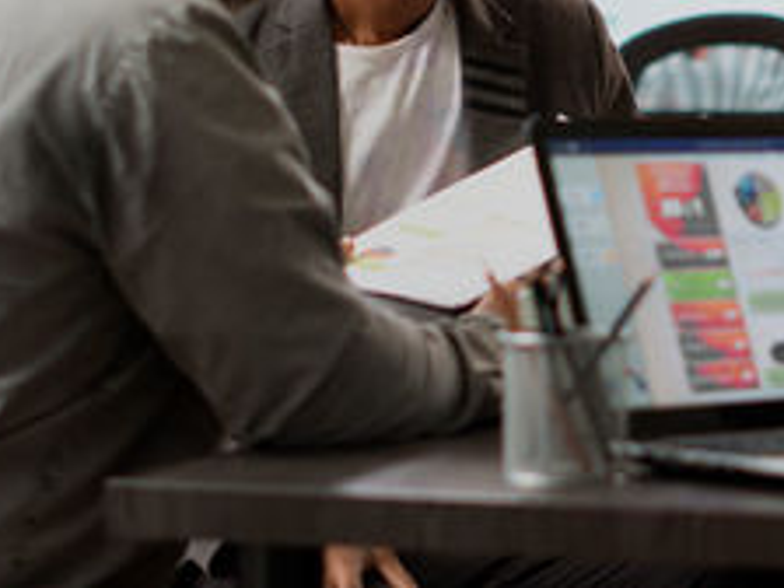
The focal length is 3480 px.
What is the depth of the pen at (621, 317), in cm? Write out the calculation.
Opposite edges: (656, 277), (588, 367)
True size across the view ≈ 8.3 cm
Size in the image = √((656 - 588)² + (367 - 277)²) = 113 px
Depth = focal length · true size / size in the image = 3480 · 8.3 / 113 = 255.6 cm
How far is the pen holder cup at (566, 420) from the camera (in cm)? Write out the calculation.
Opposite edges: (554, 334), (554, 490)
True size across the view ≈ 11.4 cm
Size in the image = 490 - 334 = 156 px
Depth = focal length · true size / size in the image = 3480 · 11.4 / 156 = 254.3 cm
